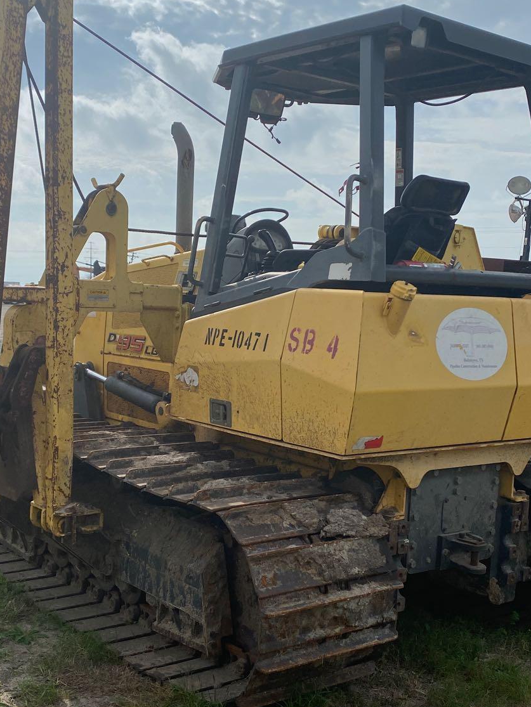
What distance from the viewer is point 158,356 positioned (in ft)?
19.3

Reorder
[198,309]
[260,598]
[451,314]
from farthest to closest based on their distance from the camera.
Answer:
[198,309], [451,314], [260,598]

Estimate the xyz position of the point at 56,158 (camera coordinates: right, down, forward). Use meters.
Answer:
(-1.11, -1.04, 4.94)

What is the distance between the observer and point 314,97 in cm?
580

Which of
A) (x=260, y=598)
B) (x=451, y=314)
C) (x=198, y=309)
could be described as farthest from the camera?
(x=198, y=309)

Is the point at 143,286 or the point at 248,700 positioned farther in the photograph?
the point at 143,286

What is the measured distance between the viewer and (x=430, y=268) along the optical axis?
15.5ft

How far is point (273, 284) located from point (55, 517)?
172cm

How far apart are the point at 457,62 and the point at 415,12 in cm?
83

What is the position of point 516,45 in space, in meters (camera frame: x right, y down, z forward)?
(1.37, -1.67, 5.14)

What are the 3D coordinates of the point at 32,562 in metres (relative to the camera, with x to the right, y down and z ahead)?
(-1.59, 1.43, 6.22)

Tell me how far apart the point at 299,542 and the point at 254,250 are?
1.96m

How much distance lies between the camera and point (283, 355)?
14.5 ft

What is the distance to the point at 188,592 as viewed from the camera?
4.29m

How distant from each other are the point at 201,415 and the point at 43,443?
906 millimetres

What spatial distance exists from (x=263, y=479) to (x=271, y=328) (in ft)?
2.55

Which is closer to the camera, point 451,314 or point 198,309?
point 451,314

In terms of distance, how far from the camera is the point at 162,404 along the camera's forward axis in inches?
218

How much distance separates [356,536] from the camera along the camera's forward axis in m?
4.25

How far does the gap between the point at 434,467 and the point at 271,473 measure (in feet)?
2.76

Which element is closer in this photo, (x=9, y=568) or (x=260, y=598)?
(x=260, y=598)

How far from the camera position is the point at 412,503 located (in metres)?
4.70

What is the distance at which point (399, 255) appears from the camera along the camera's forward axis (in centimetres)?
496
